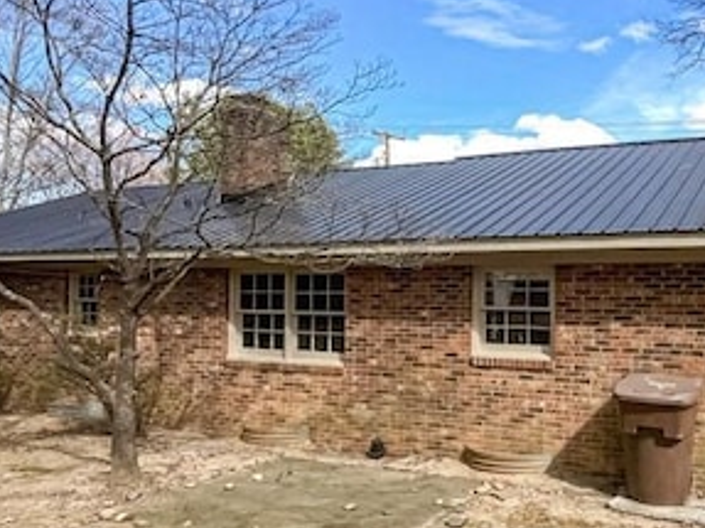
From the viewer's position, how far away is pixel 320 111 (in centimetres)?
821

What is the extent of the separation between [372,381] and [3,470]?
153 inches

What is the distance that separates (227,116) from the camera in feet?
27.0

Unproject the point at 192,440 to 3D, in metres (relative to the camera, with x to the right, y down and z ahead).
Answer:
(-1.95, 2.32, 9.91)

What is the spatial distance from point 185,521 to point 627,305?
14.9 feet

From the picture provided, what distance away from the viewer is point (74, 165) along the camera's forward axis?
323 inches

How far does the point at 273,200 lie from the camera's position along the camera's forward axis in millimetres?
8102

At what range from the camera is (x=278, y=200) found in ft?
26.8

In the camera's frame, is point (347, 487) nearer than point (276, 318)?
Yes

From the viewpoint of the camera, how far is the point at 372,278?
29.5ft

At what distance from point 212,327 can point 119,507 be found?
12.7 ft

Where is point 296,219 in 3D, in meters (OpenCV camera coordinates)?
(-0.66, -0.56, 10.26)

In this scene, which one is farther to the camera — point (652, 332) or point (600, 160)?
point (600, 160)

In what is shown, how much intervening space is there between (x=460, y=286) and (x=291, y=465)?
2751mm

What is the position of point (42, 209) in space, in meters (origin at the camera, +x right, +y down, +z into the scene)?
(-5.93, -0.99, 16.46)

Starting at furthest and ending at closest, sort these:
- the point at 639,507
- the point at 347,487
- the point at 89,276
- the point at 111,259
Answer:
the point at 89,276
the point at 111,259
the point at 347,487
the point at 639,507

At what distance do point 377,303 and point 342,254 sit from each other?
0.82m

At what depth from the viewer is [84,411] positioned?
11.9 meters

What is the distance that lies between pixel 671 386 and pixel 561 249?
1791 millimetres

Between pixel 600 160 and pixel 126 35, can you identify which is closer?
pixel 126 35

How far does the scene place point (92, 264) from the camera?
40.0ft

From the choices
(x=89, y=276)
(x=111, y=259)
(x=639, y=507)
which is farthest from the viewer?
(x=89, y=276)

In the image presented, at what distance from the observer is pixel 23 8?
7641 mm
